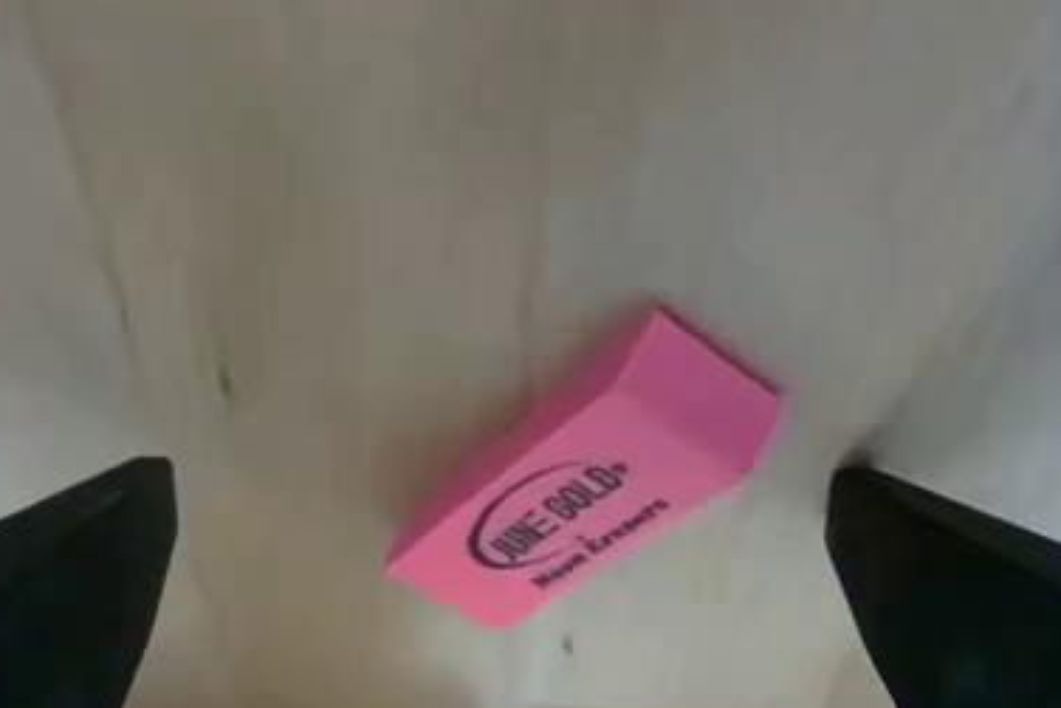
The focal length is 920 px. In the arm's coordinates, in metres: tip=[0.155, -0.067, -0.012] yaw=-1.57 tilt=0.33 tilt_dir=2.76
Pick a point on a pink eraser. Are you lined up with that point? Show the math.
Pink eraser: pixel (585, 492)
Where the gripper would land: (507, 512)
Gap right in the image ≈ 0.009 m
Gap up in the image ≈ 0.005 m
Image right, in the arm's axes = (cos(yaw), sin(yaw)) = (cos(-1.57), sin(-1.57)) = (0.001, -1.000)
Image up, in the arm's axes = (-sin(yaw), cos(yaw)) = (1.000, 0.001)
Move = gap right · image right + gap up · image up = 0.009 · (0.001, -1.000) + 0.005 · (1.000, 0.001) = (0.005, -0.009) m
New position = tip + move = (0.155, -0.067) + (0.005, -0.009) = (0.160, -0.076) m
Length of the move = √(0.005² + (-0.009)²) = 0.010 m
Lined up (within 0.02 m)? 0.010 < 0.02, so yes
